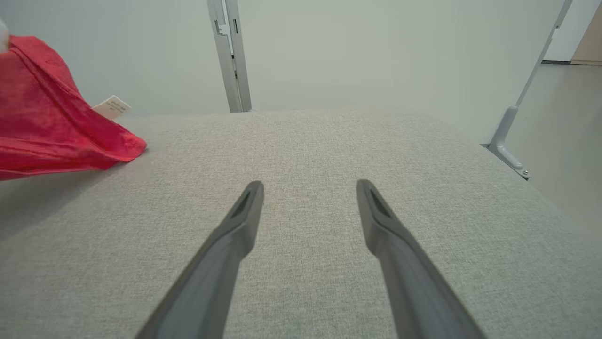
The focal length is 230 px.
Tell me how far into the scene the point at x=185, y=81 sits, measured from the camera. I need it in centimeters. Reply in plain English. Answer: Maybe 70.3 cm.
Quick one: depth of the point at x=491, y=190, in centimeters? Reply in plain English. Answer: It's about 26.0 cm away.
Compared with the point at x=496, y=257, is the point at x=479, y=314 closer to the camera? Answer: Yes
Say which is more distant from the camera: the point at x=100, y=288 or the point at x=514, y=224. Reply in plain English. Answer: The point at x=514, y=224 lies farther out.
Depth of the point at x=271, y=177 from the viewer, in centimeters? Reply in plain English. Answer: I'd say 27.0 cm.
Judging from the image, how far is the point at x=514, y=224 from the point at x=496, y=257, in centimeters? Reply in plain English. Answer: It's about 5.6 cm.
